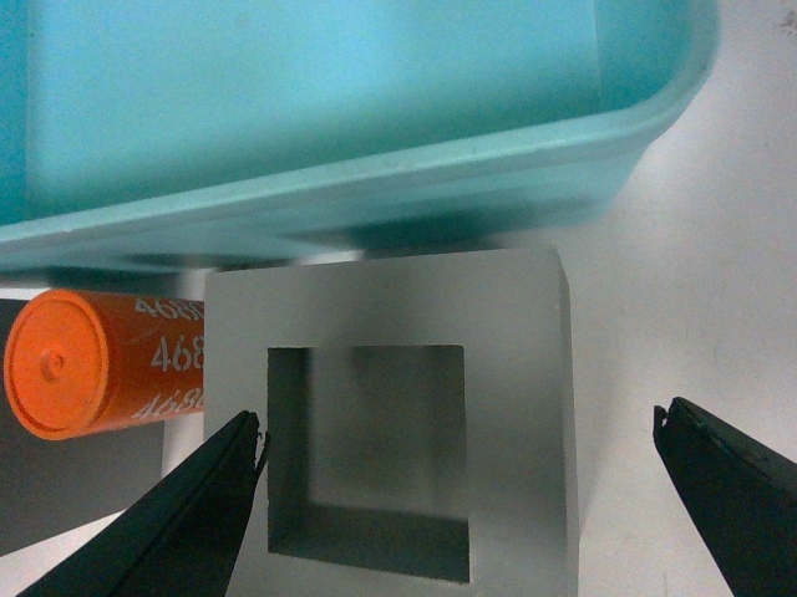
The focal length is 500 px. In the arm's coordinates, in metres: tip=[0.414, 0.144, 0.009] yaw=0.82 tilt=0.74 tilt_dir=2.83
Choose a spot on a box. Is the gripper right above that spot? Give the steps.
Box: pixel (375, 175)
Spot straight below the gripper: (450, 412)
Error right in the image ≈ -0.008 m
Error up in the image ≈ 0.046 m
Image right, in the arm's axes = (cos(yaw), sin(yaw)) = (cos(0.82), sin(0.82)) = (0.682, 0.731)
Image up, in the arm's axes = (-sin(yaw), cos(yaw)) = (-0.731, 0.682)
Move = error right * image right + error up * image up = -0.008 * (0.682, 0.731) + 0.046 * (-0.731, 0.682) = (-0.039, 0.026) m
New position = tip + move = (0.414, 0.144) + (-0.039, 0.026) = (0.375, 0.170) m
Distance to move = sqrt((-0.039)^2 + 0.026^2) = 0.047 m
Lined up (within 0.02 m)? 0.047 >= 0.02, so no
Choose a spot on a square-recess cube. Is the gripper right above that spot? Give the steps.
Square-recess cube: pixel (523, 372)
Spot straight below the gripper: (450, 412)
Error right in the image ≈ 0.016 m
Error up in the image ≈ 0.009 m
Image right, in the arm's axes = (cos(yaw), sin(yaw)) = (cos(0.82), sin(0.82)) = (0.682, 0.731)
Image up, in the arm's axes = (-sin(yaw), cos(yaw)) = (-0.731, 0.682)
Move = error right * image right + error up * image up = 0.016 * (0.682, 0.731) + 0.009 * (-0.731, 0.682) = (0.004, 0.018) m
New position = tip + move = (0.414, 0.144) + (0.004, 0.018) = (0.418, 0.162) m
Distance to move = sqrt(0.004^2 + 0.018^2) = 0.018 m
Lined up (within 0.02 m)? 0.018 < 0.02, so yes
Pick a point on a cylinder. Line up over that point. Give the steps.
Cylinder: pixel (101, 362)
Spot straight below the gripper: (450, 412)
Error right in the image ≈ -0.105 m
Error up in the image ≈ 0.010 m
Image right, in the arm's axes = (cos(yaw), sin(yaw)) = (cos(0.82), sin(0.82)) = (0.682, 0.731)
Image up, in the arm's axes = (-sin(yaw), cos(yaw)) = (-0.731, 0.682)
Move = error right * image right + error up * image up = -0.105 * (0.682, 0.731) + 0.010 * (-0.731, 0.682) = (-0.079, -0.070) m
New position = tip + move = (0.414, 0.144) + (-0.079, -0.070) = (0.335, 0.074) m
Distance to move = sqrt((-0.079)^2 + (-0.070)^2) = 0.106 m
Already lined up (within 0.02 m)? 0.106 >= 0.02, so no
